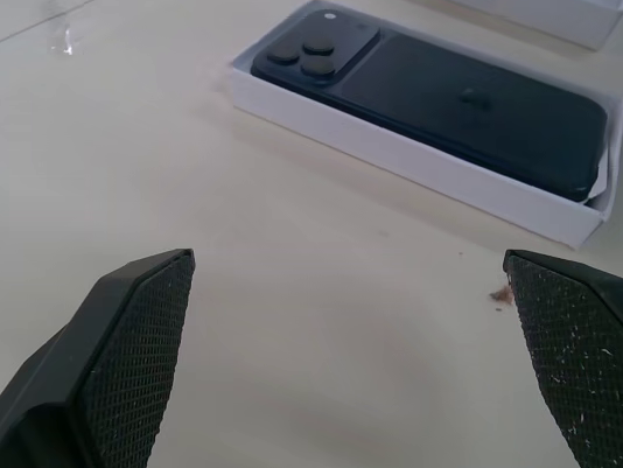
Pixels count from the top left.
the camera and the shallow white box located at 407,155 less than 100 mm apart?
No
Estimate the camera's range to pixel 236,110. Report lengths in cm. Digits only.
23.2
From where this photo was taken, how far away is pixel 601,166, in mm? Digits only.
201
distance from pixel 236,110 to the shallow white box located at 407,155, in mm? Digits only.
91
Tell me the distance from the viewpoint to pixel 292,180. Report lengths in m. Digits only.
0.204
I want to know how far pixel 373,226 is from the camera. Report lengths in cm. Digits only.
19.3
